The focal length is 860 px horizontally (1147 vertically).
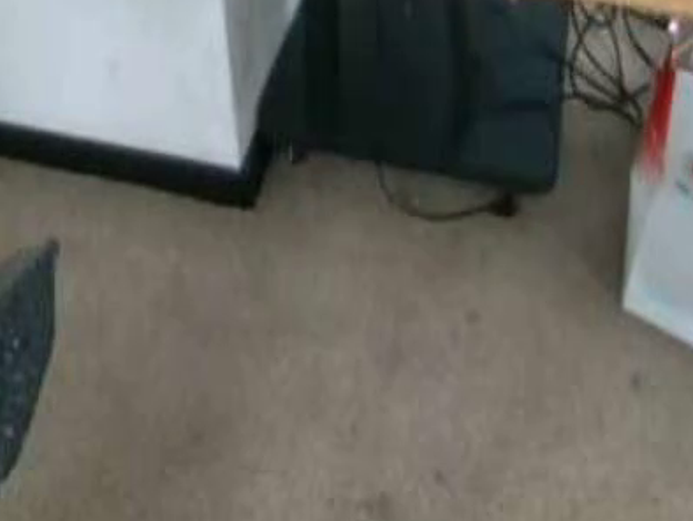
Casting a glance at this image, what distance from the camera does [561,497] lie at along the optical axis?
0.992m

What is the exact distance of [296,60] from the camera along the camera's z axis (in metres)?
1.314

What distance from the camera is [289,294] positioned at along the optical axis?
115.3cm

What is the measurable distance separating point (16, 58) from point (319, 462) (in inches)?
24.18

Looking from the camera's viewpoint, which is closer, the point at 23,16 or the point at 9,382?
the point at 9,382

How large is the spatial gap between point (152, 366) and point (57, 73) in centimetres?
35.3

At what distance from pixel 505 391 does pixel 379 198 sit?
295 mm

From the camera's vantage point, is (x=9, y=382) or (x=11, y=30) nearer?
(x=9, y=382)

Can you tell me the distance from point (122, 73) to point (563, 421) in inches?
26.57

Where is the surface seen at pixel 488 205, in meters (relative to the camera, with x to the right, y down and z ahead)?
(0.196, -0.060, 1.217)

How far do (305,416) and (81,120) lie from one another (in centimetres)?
48.4

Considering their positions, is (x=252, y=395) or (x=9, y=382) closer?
(x=9, y=382)

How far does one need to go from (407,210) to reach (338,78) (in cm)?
19.3

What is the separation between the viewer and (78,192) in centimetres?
126.3

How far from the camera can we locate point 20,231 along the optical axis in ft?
4.035

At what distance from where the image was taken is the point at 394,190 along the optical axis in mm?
1241

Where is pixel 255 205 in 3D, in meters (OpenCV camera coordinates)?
(-0.136, -0.061, 1.239)

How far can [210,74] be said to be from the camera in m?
1.135

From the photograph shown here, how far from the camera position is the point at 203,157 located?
1.222 metres

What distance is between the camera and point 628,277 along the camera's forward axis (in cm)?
110.5

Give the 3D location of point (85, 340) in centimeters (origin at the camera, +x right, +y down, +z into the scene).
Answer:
(-34.9, 7.9, 112.9)
